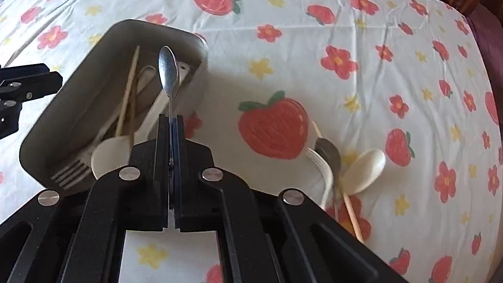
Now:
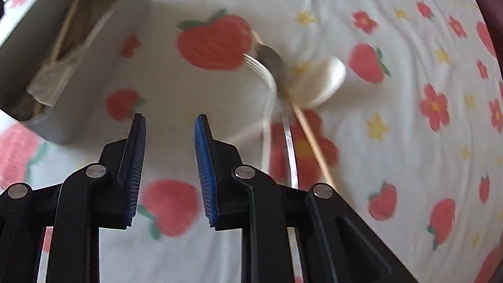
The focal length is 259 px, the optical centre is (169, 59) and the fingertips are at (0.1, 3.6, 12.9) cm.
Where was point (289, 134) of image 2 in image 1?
[337, 217]
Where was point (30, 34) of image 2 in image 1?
[75, 97]
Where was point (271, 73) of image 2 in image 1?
[329, 167]
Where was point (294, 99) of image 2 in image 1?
[343, 186]
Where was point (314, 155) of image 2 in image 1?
[354, 232]
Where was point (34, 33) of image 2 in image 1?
[79, 95]
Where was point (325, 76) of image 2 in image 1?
[369, 166]
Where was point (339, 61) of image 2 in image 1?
[381, 152]
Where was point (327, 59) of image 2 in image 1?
[372, 151]
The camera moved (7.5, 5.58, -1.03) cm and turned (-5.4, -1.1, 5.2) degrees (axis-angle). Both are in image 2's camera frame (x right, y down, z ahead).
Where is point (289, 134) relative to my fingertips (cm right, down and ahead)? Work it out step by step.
Same point in image 1: (337, 217)
Lens distortion: too large to triangulate
Depth ≈ 19.4 cm
Right of the camera ≈ 10.0 cm
Down from the camera ≈ 6.3 cm
Offset = (right, down, depth) - fingertips = (10.0, 6.3, 19.4) - (0.1, 3.6, 12.9) = (9.9, 2.7, 6.5) cm
Between the fingers? no
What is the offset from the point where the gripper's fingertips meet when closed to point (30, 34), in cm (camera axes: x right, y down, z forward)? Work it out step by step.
Same point in image 1: (75, 97)
Lens distortion: too large to triangulate
Depth ≈ 28.5 cm
Right of the camera ≈ -17.1 cm
Down from the camera ≈ -3.0 cm
Offset = (right, down, depth) - fingertips = (-17.1, -3.0, 28.5) - (0.1, 3.6, 12.9) = (-17.2, -6.6, 15.6) cm
Between the fingers? no
